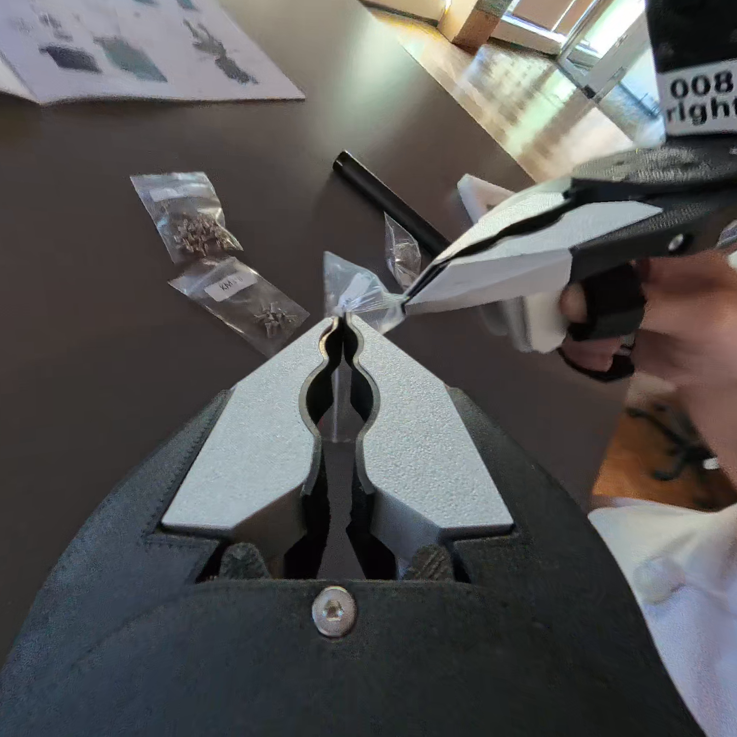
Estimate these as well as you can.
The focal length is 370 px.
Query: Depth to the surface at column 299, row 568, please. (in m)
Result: 0.149
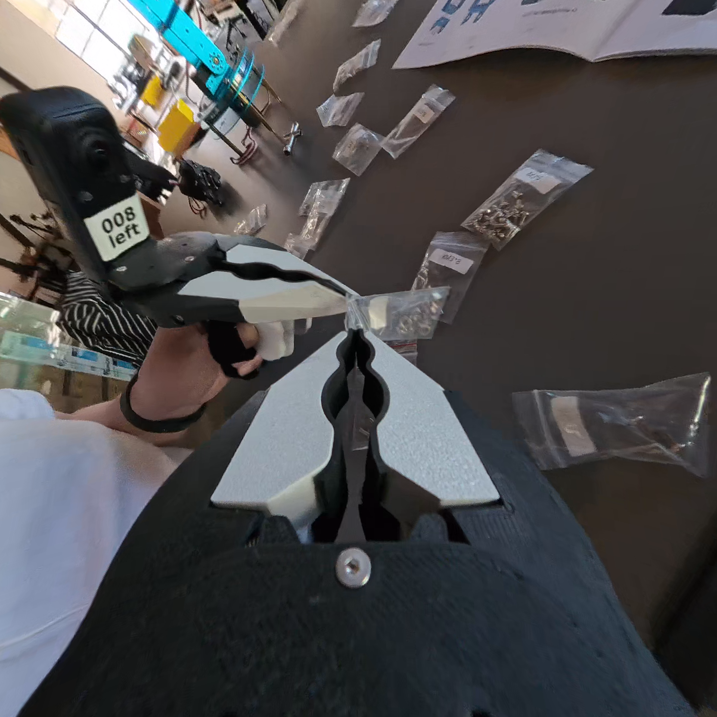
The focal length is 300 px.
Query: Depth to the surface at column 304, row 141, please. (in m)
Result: 0.378
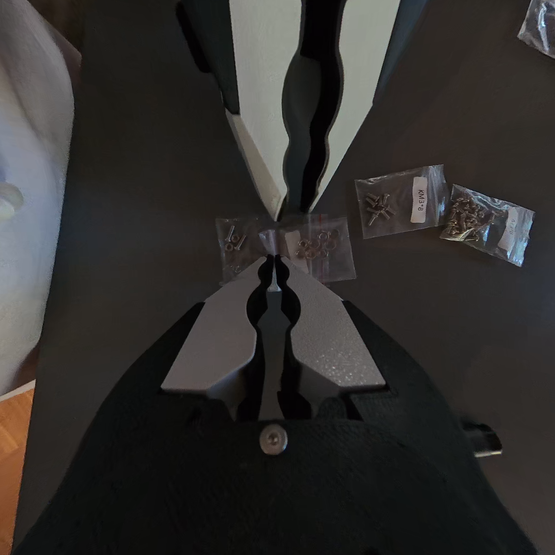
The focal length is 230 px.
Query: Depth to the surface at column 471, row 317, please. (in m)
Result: 0.162
